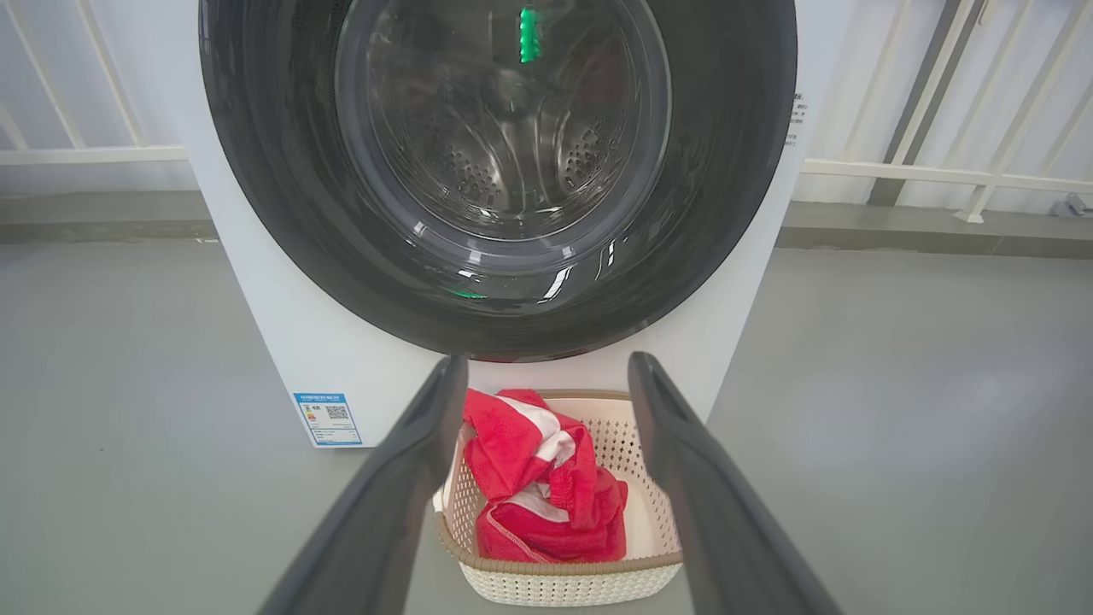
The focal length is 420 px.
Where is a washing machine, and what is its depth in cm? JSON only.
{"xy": [495, 169], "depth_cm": 44.8}
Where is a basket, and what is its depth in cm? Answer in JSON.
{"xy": [517, 583], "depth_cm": 41.5}
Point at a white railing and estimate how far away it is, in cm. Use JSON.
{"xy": [844, 165], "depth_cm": 141.6}
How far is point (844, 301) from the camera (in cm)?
112.6
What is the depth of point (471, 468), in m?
0.516
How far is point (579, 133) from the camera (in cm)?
41.9
